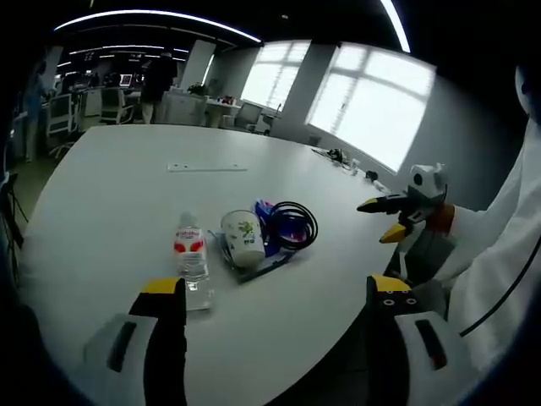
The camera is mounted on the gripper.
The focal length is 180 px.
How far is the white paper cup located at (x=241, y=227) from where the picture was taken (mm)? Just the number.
278
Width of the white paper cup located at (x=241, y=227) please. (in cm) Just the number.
5.6
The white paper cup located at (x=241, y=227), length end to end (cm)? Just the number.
9.6
